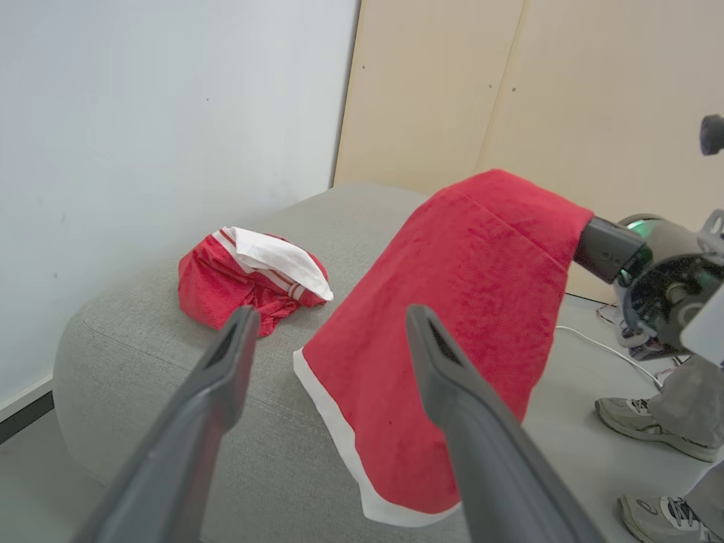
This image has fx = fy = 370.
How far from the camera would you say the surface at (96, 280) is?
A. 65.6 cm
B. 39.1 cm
A
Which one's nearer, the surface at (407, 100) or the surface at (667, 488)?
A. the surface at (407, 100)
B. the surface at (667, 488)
B
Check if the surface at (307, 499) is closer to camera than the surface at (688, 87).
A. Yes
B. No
A
